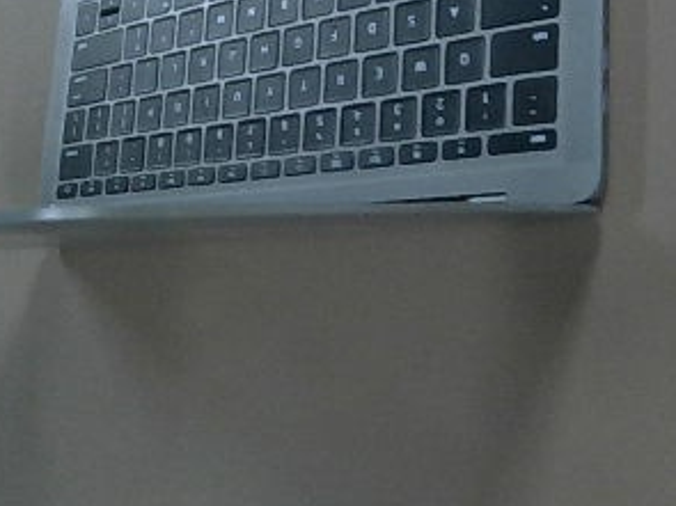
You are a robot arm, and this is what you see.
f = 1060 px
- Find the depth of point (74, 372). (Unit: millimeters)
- Relative to the camera, point (74, 372) sits at a depth of 506 millimeters.
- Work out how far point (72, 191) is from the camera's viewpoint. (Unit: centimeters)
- From the viewpoint of this photo, point (72, 191) is 51.4 centimeters away.
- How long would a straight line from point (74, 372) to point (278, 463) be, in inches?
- A straight line from point (74, 372) to point (278, 463) would be 5.4 inches long.
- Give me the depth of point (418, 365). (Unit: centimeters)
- The distance from the camera to point (418, 365) is 38.2 centimeters.
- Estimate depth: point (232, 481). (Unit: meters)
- Looking through the camera, point (232, 481) is about 0.432 meters away.
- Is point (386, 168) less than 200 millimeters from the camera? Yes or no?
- no
